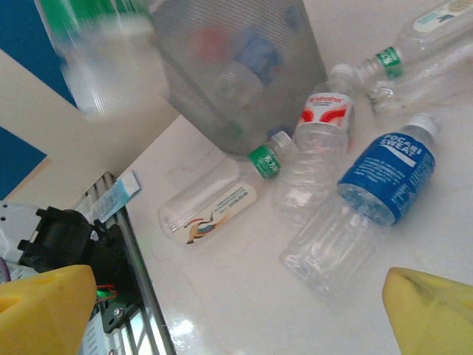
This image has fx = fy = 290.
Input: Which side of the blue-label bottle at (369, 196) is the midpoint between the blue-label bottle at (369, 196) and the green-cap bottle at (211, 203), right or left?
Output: left
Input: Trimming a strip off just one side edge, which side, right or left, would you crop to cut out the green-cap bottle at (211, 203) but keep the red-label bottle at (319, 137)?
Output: left
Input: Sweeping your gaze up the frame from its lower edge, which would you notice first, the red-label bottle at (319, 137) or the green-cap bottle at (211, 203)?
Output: the green-cap bottle
